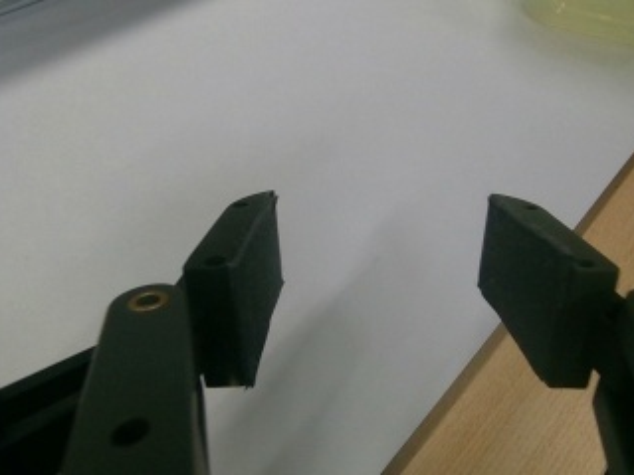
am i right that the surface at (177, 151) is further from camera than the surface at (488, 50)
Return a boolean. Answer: False
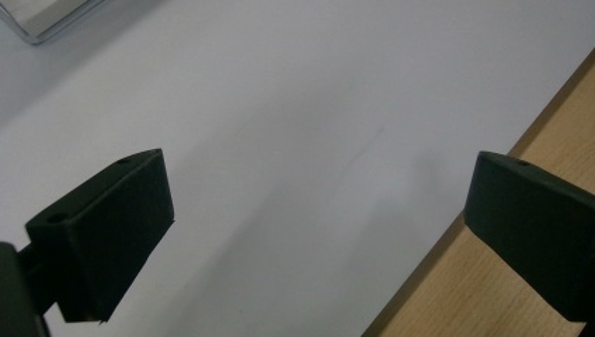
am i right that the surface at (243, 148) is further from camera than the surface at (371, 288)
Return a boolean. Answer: True
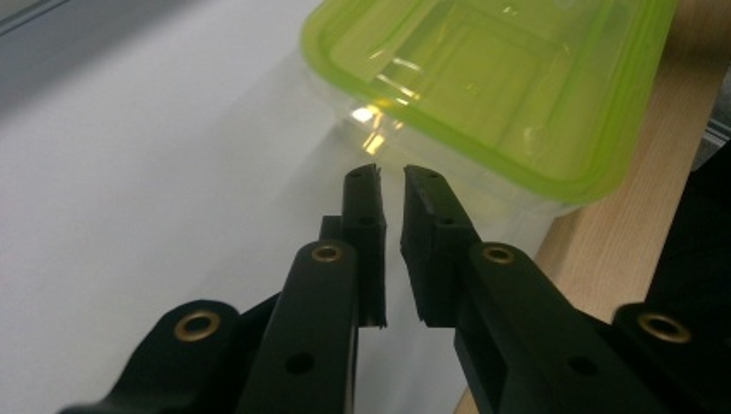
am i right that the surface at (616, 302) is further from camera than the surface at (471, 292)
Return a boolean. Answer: True
